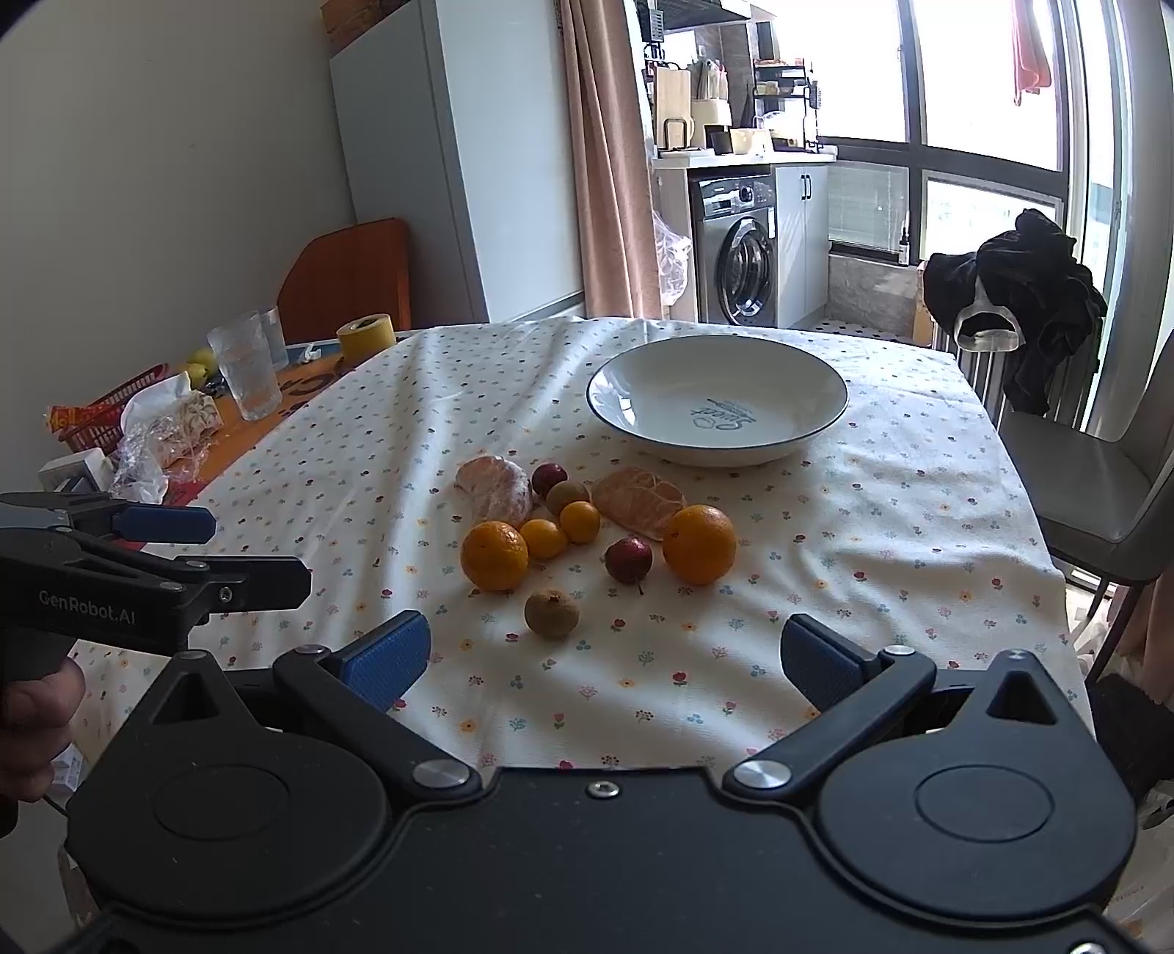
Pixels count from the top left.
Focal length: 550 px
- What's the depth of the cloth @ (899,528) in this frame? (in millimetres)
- 316 mm
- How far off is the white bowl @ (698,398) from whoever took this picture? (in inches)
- 18.6 in
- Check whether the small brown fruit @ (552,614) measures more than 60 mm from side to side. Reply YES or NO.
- NO
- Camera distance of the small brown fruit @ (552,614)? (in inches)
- 10.7 in
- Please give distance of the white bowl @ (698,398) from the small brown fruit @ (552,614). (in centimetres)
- 26.9 cm
